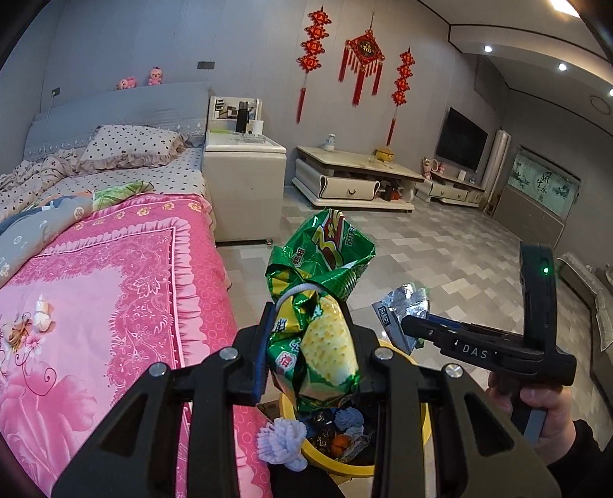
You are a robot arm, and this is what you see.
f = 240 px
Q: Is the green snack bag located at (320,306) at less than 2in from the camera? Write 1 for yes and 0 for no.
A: 0
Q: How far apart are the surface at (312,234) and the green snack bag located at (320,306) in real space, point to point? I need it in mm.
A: It's about 48mm.
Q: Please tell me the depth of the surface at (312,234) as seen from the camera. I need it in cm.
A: 13.3cm, roughly.
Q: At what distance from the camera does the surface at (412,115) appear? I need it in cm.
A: I'd say 262.4cm.
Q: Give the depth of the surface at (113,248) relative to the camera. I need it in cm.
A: The depth is 45.1cm.
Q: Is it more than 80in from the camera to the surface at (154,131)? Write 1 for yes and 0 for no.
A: 0
